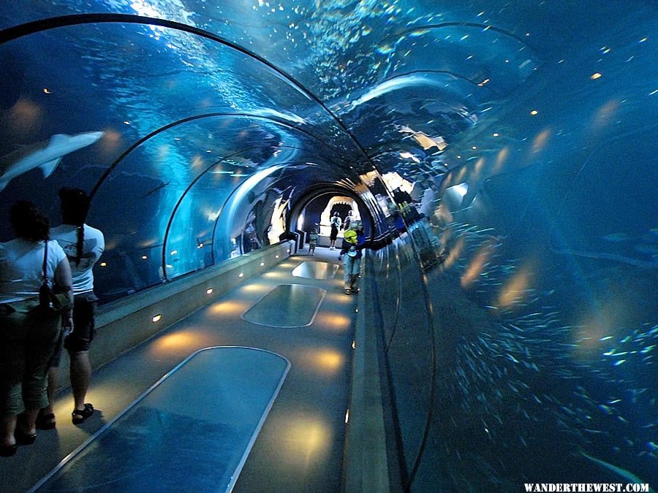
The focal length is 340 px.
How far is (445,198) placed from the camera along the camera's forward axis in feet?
10.9

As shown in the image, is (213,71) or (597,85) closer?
(597,85)

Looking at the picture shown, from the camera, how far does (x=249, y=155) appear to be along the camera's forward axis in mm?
8508

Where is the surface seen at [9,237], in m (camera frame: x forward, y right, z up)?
(4.28, -4.06, 0.11)

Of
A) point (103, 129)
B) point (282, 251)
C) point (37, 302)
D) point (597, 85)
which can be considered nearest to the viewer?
point (597, 85)

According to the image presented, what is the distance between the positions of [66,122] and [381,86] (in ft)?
12.4

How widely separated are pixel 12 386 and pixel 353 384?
126 inches

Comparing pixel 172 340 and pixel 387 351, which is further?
pixel 172 340

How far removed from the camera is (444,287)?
9.55ft

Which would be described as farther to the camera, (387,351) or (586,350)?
(387,351)

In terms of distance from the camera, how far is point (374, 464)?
92.8 inches

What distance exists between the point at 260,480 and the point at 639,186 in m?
3.32

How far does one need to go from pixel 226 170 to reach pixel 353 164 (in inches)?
133

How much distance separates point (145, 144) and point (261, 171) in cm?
519

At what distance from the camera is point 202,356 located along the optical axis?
5.33 metres

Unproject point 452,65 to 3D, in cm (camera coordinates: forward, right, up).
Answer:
(233, 85, 126)

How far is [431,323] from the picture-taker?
9.78 feet

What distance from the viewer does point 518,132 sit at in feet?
6.14

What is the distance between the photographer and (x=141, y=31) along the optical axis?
10.3ft

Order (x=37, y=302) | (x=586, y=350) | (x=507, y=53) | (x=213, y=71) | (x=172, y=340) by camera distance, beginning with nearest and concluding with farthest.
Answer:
(x=586, y=350)
(x=507, y=53)
(x=37, y=302)
(x=213, y=71)
(x=172, y=340)

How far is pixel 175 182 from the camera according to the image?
7.45 m

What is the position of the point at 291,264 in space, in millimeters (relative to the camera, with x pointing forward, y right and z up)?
(15094, -1690, -820)

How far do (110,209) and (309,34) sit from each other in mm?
5189
